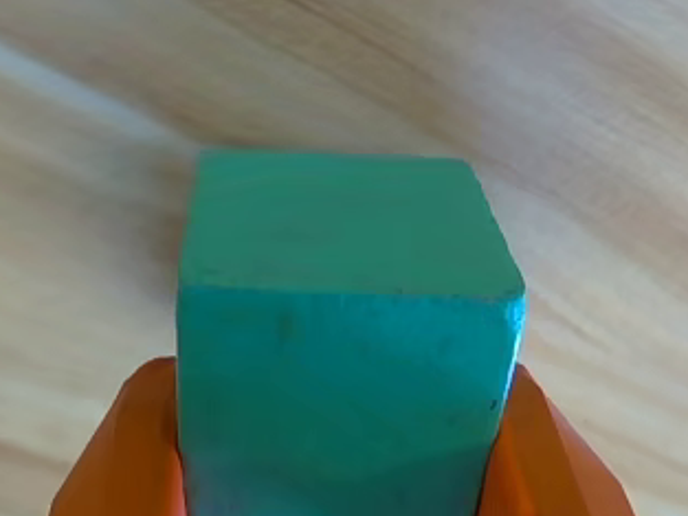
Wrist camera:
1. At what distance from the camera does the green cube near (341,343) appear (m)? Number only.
0.100
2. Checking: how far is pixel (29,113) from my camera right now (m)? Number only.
0.137
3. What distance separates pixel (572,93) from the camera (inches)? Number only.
5.6
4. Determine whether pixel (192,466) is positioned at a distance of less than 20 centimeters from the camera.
Yes.
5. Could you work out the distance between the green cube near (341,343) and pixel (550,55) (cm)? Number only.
6.4
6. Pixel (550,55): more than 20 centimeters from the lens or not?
No.
